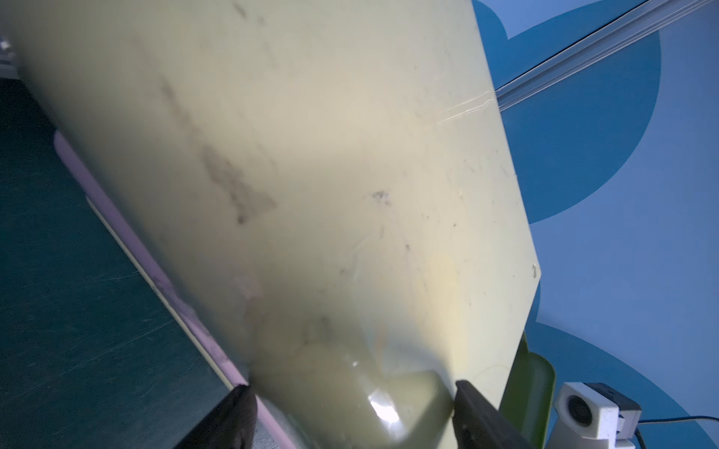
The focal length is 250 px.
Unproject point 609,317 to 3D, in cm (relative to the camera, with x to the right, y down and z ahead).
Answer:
(51.5, 16.5, 51.2)

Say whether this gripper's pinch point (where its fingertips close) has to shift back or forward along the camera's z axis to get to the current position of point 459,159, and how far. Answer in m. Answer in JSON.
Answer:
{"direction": "forward", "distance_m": 0.025}

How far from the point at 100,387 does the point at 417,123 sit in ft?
0.913

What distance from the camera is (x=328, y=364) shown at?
0.074 meters

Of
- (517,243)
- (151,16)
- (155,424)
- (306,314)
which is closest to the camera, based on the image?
(151,16)

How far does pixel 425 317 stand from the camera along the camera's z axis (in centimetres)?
9.2

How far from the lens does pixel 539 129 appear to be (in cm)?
52.7

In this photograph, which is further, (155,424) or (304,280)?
(155,424)

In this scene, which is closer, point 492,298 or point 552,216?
point 492,298

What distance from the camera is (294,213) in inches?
2.56

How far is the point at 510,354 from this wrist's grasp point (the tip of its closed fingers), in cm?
10.1

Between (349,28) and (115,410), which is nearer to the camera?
(349,28)

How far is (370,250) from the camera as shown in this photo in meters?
0.077

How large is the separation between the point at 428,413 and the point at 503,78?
55.1 cm

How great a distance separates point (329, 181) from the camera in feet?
0.226

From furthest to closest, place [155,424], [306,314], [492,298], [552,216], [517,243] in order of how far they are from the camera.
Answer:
[552,216], [155,424], [517,243], [492,298], [306,314]

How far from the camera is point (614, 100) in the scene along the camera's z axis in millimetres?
439

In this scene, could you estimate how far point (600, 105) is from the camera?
45.3 cm

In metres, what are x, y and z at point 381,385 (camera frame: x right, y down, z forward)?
(0.008, 0.046, 0.079)

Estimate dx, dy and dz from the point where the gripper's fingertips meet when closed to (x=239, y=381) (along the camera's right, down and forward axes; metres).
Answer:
(-0.047, 0.005, 0.004)

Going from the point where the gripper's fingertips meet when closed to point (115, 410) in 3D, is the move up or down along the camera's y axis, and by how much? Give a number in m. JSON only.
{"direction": "down", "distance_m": 0.078}

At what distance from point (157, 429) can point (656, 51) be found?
2.557ft

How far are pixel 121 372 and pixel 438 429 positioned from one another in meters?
0.241

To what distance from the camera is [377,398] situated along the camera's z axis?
7.8cm

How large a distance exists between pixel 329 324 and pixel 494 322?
0.327 ft

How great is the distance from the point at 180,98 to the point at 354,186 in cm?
4.4

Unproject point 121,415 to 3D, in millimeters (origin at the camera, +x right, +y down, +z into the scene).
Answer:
(-182, 133, 193)
